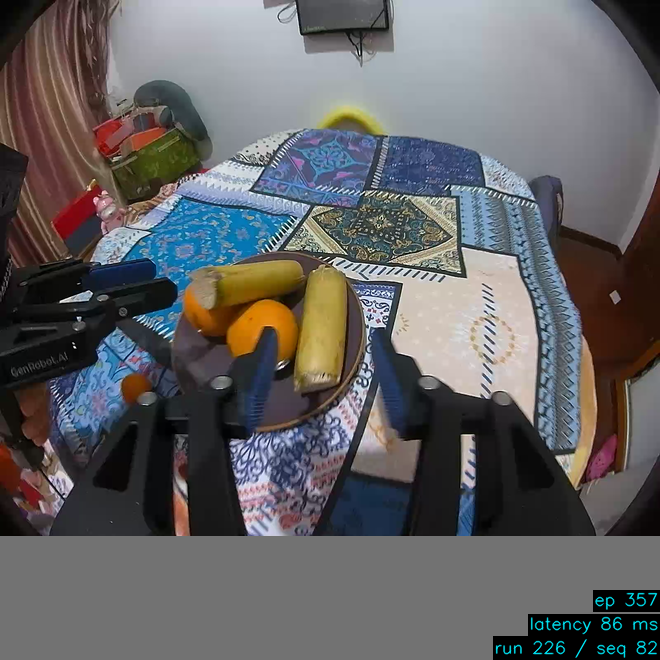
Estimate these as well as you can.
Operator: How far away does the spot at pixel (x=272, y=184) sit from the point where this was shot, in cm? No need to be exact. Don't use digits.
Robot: forty-five centimetres
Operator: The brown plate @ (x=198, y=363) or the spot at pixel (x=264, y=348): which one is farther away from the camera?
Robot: the brown plate @ (x=198, y=363)
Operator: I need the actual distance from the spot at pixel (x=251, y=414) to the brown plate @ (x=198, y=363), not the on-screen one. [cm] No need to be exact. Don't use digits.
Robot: nineteen centimetres
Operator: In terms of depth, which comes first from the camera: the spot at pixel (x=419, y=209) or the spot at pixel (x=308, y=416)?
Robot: the spot at pixel (x=308, y=416)
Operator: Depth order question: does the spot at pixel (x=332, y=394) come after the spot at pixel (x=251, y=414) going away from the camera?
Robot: yes
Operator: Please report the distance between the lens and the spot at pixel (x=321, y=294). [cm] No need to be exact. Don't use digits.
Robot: twenty-two centimetres
